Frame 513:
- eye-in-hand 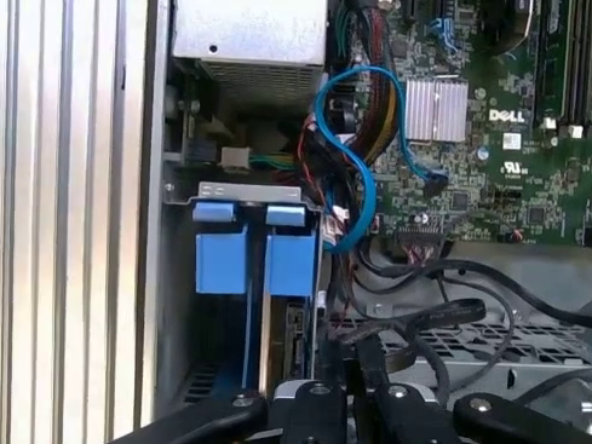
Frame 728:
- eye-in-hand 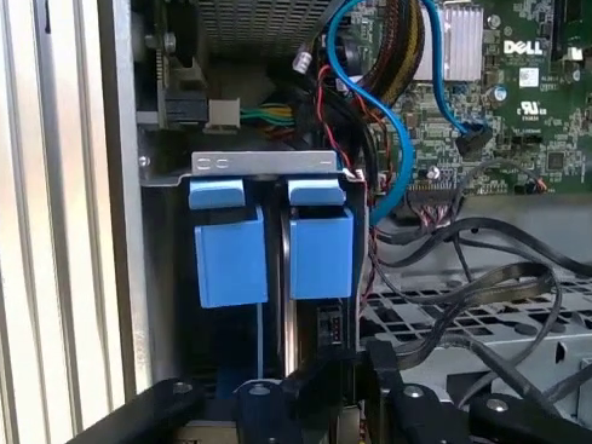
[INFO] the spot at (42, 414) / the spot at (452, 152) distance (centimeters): 31
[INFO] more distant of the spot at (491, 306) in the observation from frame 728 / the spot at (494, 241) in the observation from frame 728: spot at (494, 241) in the observation from frame 728
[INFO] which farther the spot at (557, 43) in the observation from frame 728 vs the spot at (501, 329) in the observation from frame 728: spot at (557, 43) in the observation from frame 728
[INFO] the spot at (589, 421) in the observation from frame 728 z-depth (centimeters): 23
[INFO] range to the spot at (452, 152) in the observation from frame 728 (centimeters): 29
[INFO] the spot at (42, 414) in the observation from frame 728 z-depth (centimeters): 31
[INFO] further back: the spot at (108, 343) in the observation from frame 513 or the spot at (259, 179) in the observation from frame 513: spot at (108, 343) in the observation from frame 513
